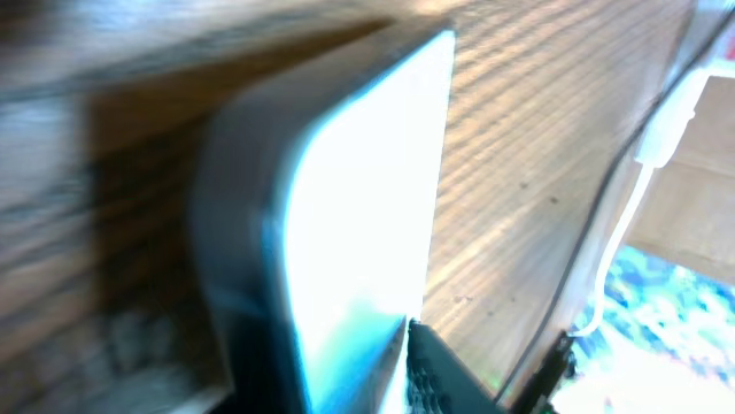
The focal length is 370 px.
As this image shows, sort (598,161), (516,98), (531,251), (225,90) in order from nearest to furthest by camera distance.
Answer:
1. (225,90)
2. (516,98)
3. (531,251)
4. (598,161)

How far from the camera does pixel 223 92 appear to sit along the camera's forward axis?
60 mm

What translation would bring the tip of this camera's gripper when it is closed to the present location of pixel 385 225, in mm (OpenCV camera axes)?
(5, -30, -13)

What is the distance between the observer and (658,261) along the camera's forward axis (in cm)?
85.1

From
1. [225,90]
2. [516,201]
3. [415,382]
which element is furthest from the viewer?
[516,201]

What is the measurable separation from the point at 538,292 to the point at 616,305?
2.812 feet

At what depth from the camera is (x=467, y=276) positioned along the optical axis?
172 mm

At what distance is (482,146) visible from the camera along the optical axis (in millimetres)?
133

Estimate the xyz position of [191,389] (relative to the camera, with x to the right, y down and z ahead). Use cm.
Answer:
(-3.8, 3.8, 7.8)

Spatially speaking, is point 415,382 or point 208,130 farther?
point 415,382

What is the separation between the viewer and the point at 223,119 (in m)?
0.059

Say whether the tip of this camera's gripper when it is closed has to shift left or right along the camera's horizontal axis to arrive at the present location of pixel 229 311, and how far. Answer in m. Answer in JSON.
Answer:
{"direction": "left", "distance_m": 0.024}

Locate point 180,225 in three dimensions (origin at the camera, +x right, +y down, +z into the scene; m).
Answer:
(-0.032, 0.003, 0.063)

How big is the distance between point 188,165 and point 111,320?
29 millimetres

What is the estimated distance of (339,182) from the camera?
6.4 cm

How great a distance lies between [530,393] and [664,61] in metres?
0.401

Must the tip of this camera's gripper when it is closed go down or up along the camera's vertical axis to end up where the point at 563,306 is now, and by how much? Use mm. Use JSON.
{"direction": "down", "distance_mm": 83}

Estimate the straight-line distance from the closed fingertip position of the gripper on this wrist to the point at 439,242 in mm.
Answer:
53

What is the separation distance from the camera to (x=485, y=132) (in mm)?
130

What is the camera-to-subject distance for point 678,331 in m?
0.884

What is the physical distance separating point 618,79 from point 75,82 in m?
0.275

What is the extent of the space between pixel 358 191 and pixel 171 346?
1.84 inches

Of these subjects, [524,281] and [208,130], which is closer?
[208,130]

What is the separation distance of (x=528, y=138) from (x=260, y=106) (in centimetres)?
13.4

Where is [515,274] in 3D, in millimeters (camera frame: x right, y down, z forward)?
(90, 41, 230)

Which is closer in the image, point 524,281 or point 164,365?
point 164,365

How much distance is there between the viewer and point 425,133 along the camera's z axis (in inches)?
3.51
